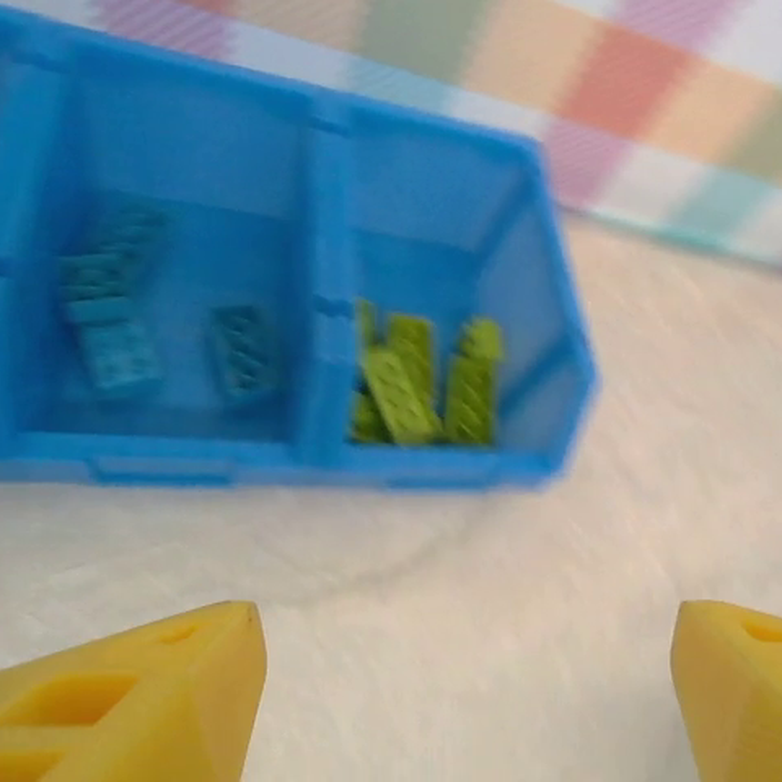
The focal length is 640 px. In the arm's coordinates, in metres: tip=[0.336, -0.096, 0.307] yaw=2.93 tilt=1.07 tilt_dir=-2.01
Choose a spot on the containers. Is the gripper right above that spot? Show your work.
Containers: pixel (279, 466)
Spot straight below the gripper: (243, 752)
Error right in the picture ~ -0.010 m, ignoring height (the point only appears right of the landing spot because of the viewpoint)
Error up in the picture ~ 0.131 m
Picture right, in the arm's axes = (cos(yaw), sin(yaw)) = (cos(2.93), sin(2.93)) = (-0.978, 0.210)
Picture up, in the arm's axes = (-sin(yaw), cos(yaw)) = (-0.210, -0.978)
Move = error right * picture right + error up * picture up = -0.010 * (-0.978, 0.210) + 0.131 * (-0.210, -0.978) = (-0.018, -0.130) m
Goal = tip + move = (0.336, -0.096) + (-0.018, -0.130) = (0.318, -0.226) m
Length of the move = sqrt((-0.018)**2 + (-0.130)**2) = 0.131 m
Lined up (within 0.02 m)? 0.131 >= 0.02, so no
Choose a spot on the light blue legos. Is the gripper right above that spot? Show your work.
Light blue legos: pixel (116, 311)
Spot straight below the gripper: (243, 752)
Error right in the picture ~ -0.113 m
Error up in the picture ~ 0.218 m
Picture right, in the arm's axes = (cos(yaw), sin(yaw)) = (cos(2.93), sin(2.93)) = (-0.978, 0.210)
Picture up, in the arm's axes = (-sin(yaw), cos(yaw)) = (-0.210, -0.978)
Move = error right * picture right + error up * picture up = -0.113 * (-0.978, 0.210) + 0.218 * (-0.210, -0.978) = (0.065, -0.237) m
Goal = tip + move = (0.336, -0.096) + (0.065, -0.237) = (0.401, -0.333) m
Length of the move = sqrt(0.065**2 + (-0.237)**2) = 0.246 m
Lined up (within 0.02 m)? 0.246 >= 0.02, so no
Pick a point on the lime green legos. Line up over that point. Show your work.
Lime green legos: pixel (416, 383)
Spot straight below the gripper: (243, 752)
Error right in the picture ~ 0.071 m
Error up in the picture ~ 0.216 m
Picture right, in the arm's axes = (cos(yaw), sin(yaw)) = (cos(2.93), sin(2.93)) = (-0.978, 0.210)
Picture up, in the arm's axes = (-sin(yaw), cos(yaw)) = (-0.210, -0.978)
Move = error right * picture right + error up * picture up = 0.071 * (-0.978, 0.210) + 0.216 * (-0.210, -0.978) = (-0.115, -0.196) m
Goal = tip + move = (0.336, -0.096) + (-0.115, -0.196) = (0.221, -0.292) m
Length of the move = sqrt((-0.115)**2 + (-0.196)**2) = 0.227 m
Lined up already (within 0.02 m)? 0.227 >= 0.02, so no
